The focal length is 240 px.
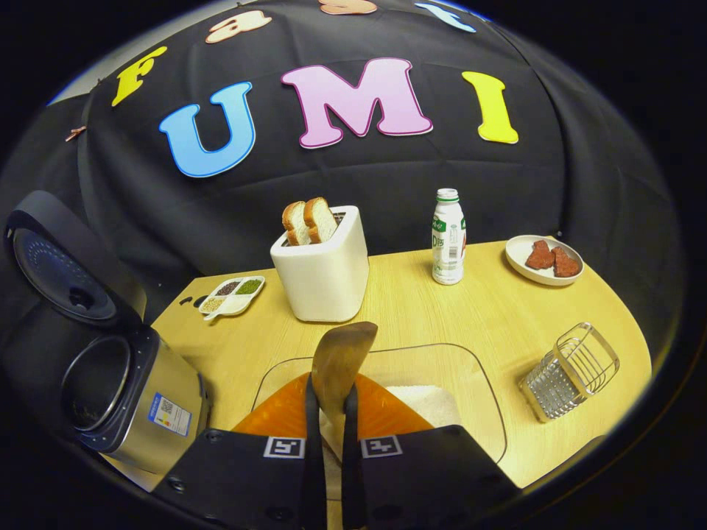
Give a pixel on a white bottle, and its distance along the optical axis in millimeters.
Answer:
(448, 237), 401 millimeters

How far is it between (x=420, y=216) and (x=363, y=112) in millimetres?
374

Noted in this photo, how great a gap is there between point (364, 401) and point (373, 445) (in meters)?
0.04

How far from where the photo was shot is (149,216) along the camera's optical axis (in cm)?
52.6

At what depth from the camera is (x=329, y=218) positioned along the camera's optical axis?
41.0cm

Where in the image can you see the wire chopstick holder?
(568,372)

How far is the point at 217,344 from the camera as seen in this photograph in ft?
1.24

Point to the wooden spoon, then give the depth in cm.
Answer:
(339, 357), 10.6 cm

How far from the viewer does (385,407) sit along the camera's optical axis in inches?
3.61

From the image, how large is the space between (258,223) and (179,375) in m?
0.55

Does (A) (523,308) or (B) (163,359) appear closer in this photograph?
(B) (163,359)

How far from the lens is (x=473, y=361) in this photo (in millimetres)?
277

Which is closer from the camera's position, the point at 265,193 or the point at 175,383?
the point at 175,383

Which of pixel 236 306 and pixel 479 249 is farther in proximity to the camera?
pixel 479 249

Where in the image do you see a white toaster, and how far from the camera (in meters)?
(322, 272), 0.344 meters

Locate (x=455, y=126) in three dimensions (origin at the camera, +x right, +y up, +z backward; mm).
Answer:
(306, 449, -527)

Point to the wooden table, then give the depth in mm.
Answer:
(491,316), 347 mm

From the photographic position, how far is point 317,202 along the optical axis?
38.2 cm

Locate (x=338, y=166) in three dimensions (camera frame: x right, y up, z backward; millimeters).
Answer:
(-35, 300, -588)

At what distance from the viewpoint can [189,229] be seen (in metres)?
0.60

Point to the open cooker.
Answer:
(129, 397)

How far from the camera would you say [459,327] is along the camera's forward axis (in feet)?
1.13

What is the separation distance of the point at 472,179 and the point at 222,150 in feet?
2.41
